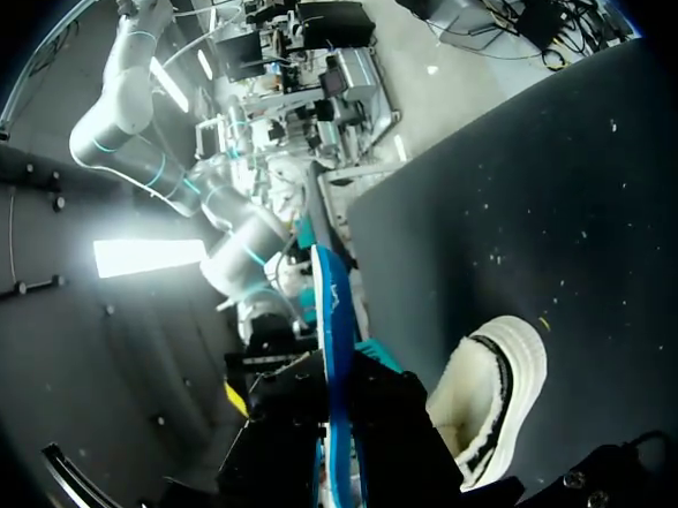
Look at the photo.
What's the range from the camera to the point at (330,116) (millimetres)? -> 2066
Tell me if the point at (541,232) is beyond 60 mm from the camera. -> yes
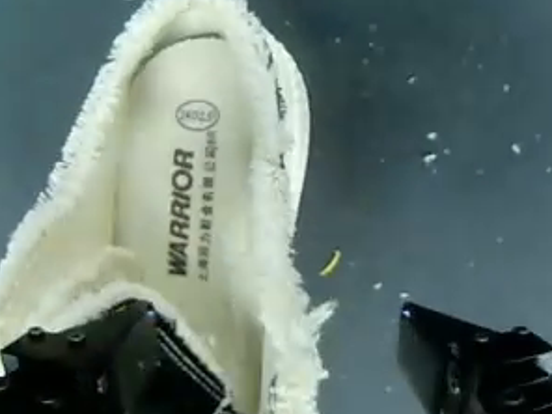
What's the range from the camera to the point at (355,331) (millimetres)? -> 173
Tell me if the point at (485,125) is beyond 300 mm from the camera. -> no
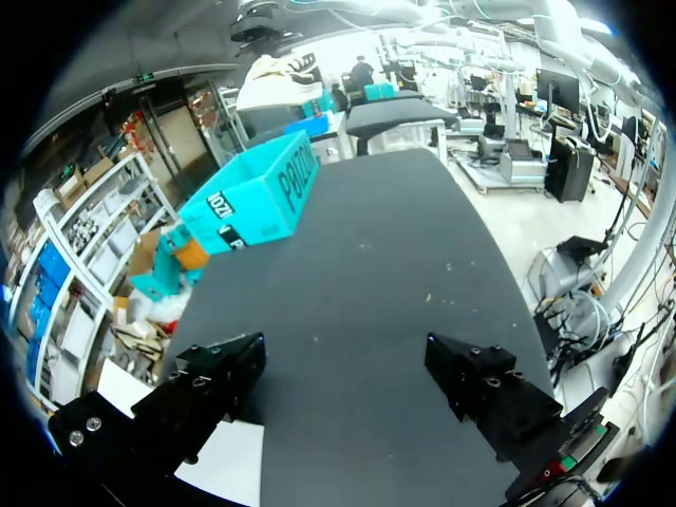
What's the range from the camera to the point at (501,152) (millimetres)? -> 1672
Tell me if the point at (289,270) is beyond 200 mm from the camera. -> yes
